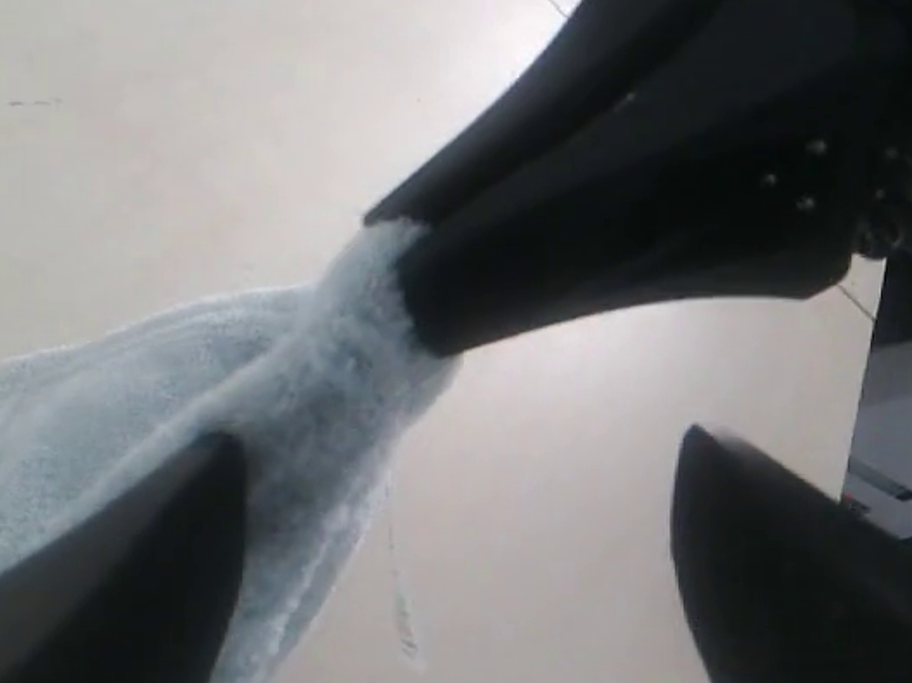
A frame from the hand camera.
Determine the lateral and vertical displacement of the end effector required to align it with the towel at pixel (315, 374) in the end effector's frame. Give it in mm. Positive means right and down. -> -22, -21
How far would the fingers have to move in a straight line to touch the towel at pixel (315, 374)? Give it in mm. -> 31
